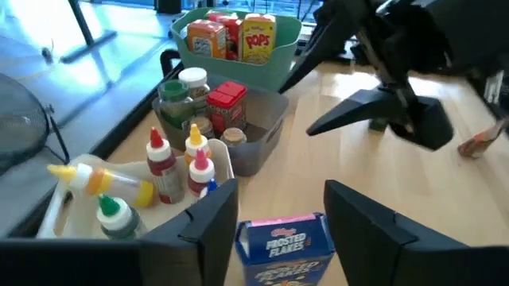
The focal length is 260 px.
<question>Determine whether the orange box seen at <205, 31> is wider than 2 inches. Reply YES or NO.</question>
<answer>YES</answer>
<question>how far away is the green plastic tub seen at <260, 75> from the orange box seen at <205, 31>
Answer in a sentence.</question>
<answer>The 3D distance between the orange box seen at <205, 31> and the green plastic tub seen at <260, 75> comes to 6 inches.</answer>
